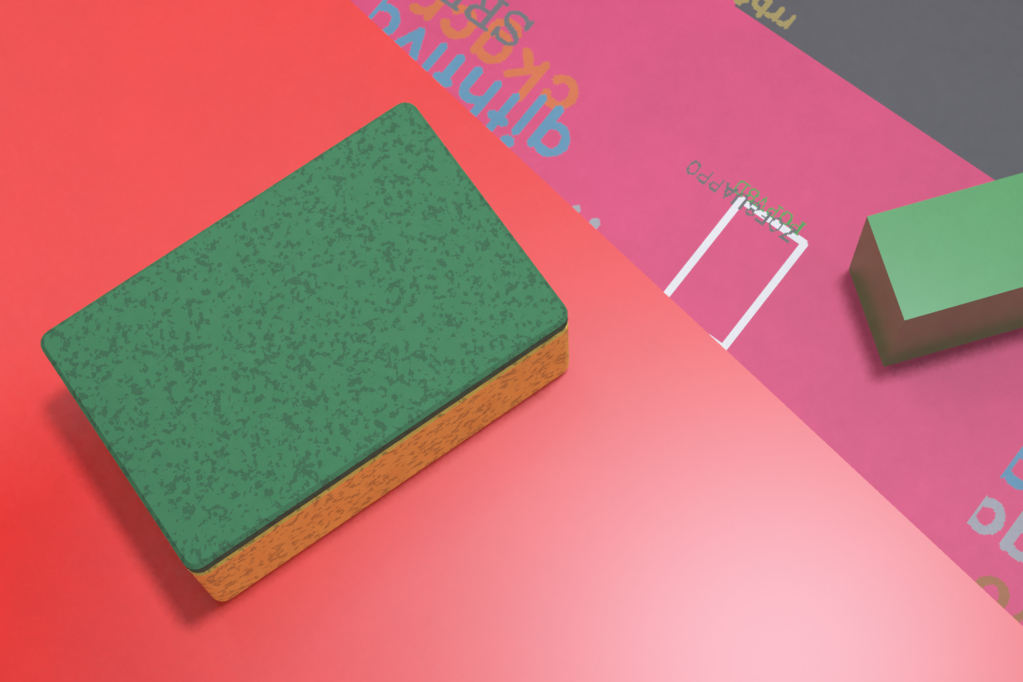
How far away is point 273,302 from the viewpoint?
19.40 inches

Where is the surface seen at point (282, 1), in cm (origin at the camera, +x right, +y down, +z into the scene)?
(-6.0, -8.9, 56.1)

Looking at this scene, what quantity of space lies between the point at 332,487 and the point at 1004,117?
0.649 feet

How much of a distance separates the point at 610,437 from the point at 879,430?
66mm

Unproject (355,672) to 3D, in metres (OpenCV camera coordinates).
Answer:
(-0.037, 0.079, 0.507)

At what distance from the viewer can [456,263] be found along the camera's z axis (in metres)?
0.494

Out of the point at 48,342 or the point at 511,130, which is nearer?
the point at 48,342

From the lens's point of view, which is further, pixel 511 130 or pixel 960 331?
pixel 511 130

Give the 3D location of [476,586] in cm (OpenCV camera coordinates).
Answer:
(-0.8, 5.9, 51.2)

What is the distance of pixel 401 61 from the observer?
1.821 feet

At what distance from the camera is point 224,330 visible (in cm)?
49.1

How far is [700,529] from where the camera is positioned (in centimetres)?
51.5

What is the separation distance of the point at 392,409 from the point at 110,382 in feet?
0.213

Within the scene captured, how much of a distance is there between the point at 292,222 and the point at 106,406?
0.060 metres

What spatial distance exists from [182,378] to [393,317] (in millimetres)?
50

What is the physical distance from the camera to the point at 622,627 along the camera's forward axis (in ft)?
1.667

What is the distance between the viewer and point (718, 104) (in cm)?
54.9

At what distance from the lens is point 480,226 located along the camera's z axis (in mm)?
497

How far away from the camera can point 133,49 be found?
1.833 feet

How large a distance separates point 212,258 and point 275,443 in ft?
0.156

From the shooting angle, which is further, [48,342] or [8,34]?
[8,34]
